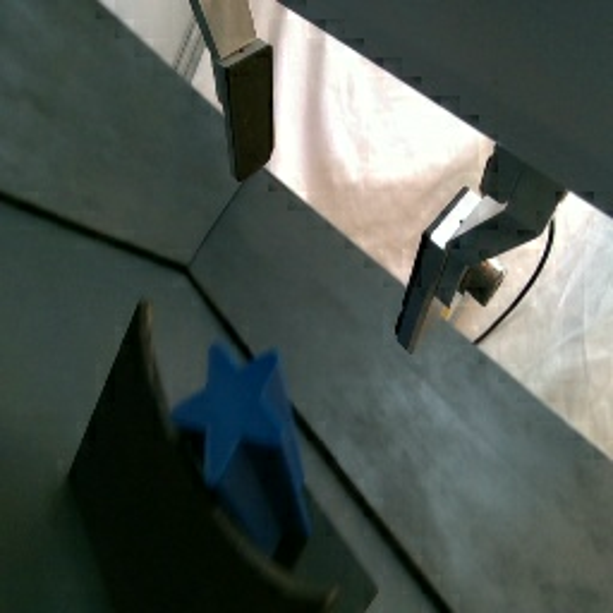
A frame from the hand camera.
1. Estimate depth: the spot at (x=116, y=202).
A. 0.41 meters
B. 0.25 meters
A.
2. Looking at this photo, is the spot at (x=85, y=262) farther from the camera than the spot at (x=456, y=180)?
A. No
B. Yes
A.
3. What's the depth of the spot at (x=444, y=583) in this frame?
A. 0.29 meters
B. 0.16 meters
A.
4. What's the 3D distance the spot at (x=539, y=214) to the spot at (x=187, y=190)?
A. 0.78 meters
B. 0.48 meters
B.
